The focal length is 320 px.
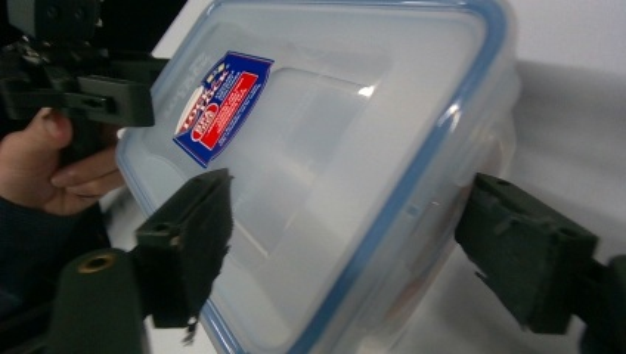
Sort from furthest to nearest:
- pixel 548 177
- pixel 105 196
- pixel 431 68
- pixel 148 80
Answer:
pixel 105 196 → pixel 148 80 → pixel 548 177 → pixel 431 68

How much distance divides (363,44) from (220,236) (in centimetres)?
7.9

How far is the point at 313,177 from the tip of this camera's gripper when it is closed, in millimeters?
14

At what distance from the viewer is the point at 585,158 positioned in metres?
0.12

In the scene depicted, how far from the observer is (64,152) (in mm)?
206

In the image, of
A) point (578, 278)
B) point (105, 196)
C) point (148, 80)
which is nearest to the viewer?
point (578, 278)

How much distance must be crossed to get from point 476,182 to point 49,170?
24.5 cm

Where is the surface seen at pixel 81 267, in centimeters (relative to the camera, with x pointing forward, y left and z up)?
(6.3, 4.6, -1.8)

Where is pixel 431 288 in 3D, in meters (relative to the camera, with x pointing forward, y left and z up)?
(0.128, -0.048, -0.045)

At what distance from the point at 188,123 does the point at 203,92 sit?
18 mm

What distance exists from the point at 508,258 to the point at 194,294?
70 mm

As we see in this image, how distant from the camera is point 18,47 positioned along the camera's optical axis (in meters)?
0.20

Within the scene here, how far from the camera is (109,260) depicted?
0.07 meters

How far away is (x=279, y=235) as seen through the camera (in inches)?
4.06

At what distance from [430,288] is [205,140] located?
0.11 m

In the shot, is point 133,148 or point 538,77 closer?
point 538,77

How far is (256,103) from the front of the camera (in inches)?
5.26

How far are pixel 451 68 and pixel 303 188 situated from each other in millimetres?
56

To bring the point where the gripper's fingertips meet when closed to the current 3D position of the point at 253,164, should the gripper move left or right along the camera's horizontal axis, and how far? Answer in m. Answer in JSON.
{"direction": "left", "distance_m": 0.031}

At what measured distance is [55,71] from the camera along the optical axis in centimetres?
18.8

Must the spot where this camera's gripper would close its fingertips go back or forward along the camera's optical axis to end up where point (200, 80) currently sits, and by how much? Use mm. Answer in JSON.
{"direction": "forward", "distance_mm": 57}

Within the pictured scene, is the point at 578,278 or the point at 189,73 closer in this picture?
the point at 578,278

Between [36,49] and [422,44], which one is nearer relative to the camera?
[422,44]

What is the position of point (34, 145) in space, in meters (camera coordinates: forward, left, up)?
(0.190, 0.166, 0.019)

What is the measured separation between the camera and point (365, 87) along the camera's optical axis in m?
0.10

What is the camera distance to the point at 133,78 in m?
0.23

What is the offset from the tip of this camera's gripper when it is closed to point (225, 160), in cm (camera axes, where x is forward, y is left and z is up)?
(1.9, 4.4, 1.3)
